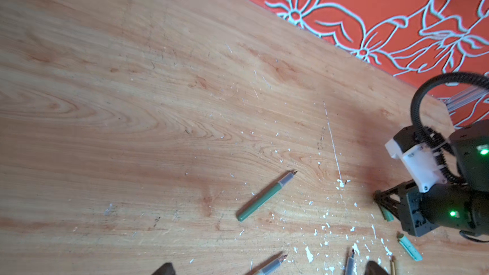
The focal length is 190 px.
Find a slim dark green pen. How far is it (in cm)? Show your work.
Position in the image: (288, 177)
Edge pixels: (238, 220), (296, 171)
Apparent size = sqrt((296 - 238)**2 + (220 - 171)**2) = 76 px
Actual size ~ 11.9 cm
Depth = focal length * actual size / apparent size = 190 * 11.9 / 76 = 29.8 cm
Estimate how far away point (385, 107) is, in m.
0.52
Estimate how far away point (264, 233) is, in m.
0.27
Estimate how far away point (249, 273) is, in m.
0.25
